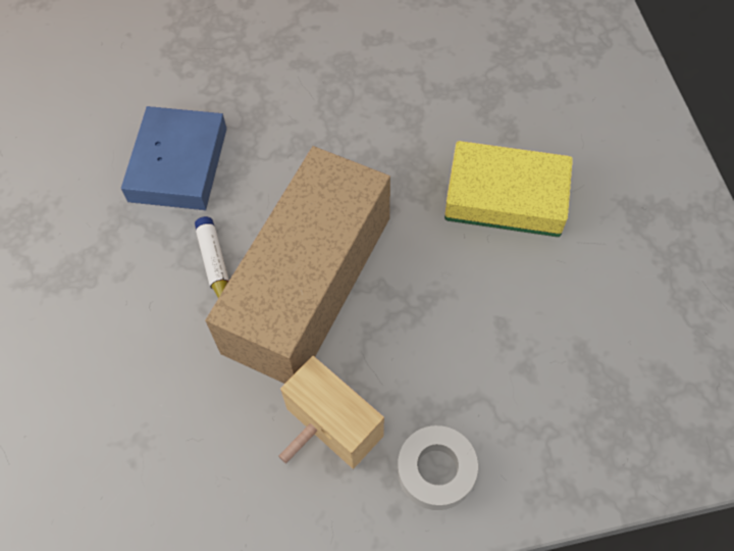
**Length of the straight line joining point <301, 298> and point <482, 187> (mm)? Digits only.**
202

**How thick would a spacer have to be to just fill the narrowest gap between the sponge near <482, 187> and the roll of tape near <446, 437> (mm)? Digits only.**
197

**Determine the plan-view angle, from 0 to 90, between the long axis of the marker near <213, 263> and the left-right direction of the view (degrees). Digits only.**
73

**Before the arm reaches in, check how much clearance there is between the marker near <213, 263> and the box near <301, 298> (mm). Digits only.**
12

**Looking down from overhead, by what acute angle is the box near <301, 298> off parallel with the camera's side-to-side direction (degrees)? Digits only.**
64

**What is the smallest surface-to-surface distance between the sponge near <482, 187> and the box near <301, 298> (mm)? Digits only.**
50

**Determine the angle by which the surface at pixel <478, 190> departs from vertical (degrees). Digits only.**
90

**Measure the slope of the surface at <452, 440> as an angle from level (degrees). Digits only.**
0

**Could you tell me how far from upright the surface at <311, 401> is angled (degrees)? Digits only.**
90

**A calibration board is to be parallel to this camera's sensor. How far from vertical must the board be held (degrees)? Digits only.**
63

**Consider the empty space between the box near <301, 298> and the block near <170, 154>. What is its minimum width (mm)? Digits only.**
84

